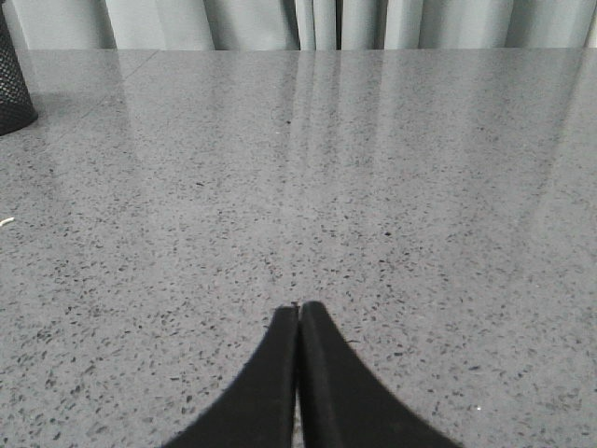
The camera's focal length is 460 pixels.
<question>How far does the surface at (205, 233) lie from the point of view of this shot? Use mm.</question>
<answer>249 millimetres</answer>
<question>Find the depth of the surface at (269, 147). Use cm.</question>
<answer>34.7 centimetres</answer>
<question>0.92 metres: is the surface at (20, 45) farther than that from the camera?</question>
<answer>no</answer>
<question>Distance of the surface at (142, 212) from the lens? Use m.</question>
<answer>0.268 metres</answer>
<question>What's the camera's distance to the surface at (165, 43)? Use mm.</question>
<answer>609 millimetres</answer>
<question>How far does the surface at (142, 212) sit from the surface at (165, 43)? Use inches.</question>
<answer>16.4 inches</answer>
